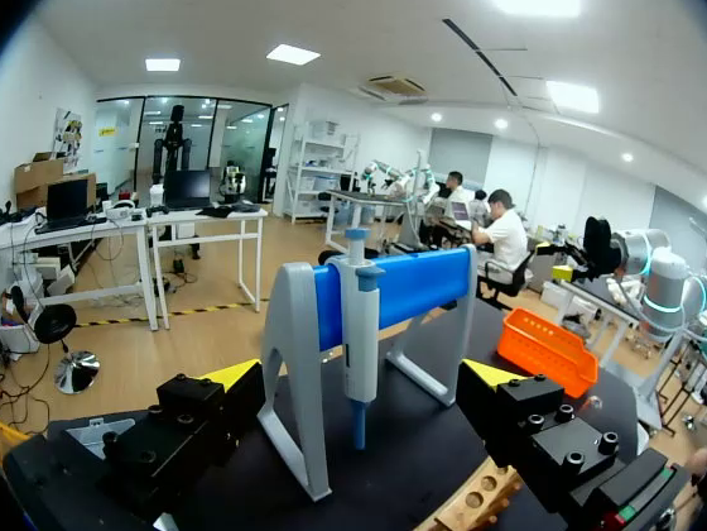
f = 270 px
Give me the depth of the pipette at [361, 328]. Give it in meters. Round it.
0.20 meters

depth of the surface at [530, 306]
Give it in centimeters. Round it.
278 centimeters

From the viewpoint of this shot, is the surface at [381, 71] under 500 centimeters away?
yes

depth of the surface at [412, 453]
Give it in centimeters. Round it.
31 centimeters

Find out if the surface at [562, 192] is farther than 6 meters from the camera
no

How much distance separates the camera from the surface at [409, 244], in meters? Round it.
3.05 meters

